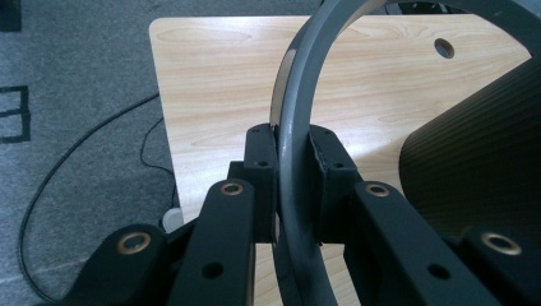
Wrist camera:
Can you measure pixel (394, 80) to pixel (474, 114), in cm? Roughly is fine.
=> 19
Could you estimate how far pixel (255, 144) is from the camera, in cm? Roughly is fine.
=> 9
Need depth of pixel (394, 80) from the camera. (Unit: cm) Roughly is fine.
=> 49
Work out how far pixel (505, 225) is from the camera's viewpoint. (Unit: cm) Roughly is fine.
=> 29
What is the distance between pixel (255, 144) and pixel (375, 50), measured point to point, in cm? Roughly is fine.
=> 49
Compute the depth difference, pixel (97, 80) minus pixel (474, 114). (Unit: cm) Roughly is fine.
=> 66
